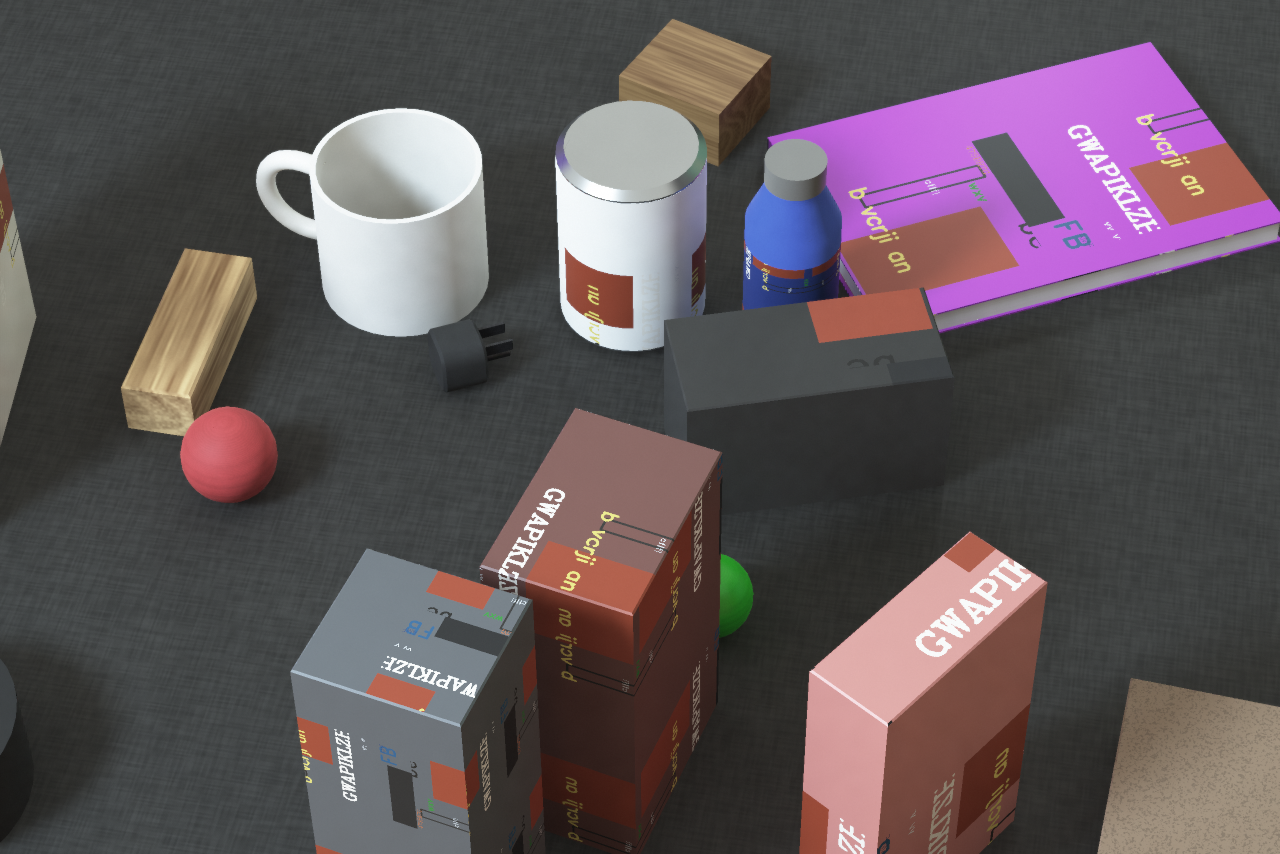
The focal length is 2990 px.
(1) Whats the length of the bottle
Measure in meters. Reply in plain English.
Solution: 0.08 m, roughly.
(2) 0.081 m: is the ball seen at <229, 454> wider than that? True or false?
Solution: false
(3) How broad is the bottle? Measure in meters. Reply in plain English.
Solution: I'd put it at 0.05 m.
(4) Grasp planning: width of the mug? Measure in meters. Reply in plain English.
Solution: Somewhere near 0.09 m.
